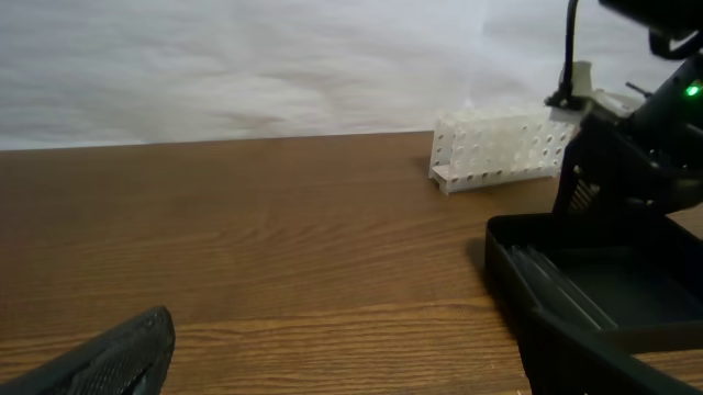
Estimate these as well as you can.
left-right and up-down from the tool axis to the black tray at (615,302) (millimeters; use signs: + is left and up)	-232, -144
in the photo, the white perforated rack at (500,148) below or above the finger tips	above
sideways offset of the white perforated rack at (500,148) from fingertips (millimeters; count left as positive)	-184
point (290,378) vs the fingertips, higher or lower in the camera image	lower
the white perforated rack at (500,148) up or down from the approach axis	down
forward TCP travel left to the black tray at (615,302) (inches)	6.8
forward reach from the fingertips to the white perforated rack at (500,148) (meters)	0.360
